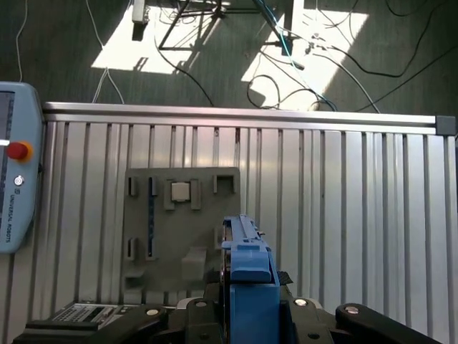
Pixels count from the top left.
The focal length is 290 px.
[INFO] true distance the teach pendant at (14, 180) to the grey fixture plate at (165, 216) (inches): 10.3
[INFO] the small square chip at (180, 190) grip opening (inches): 1.2
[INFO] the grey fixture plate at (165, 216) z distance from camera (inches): 20.0
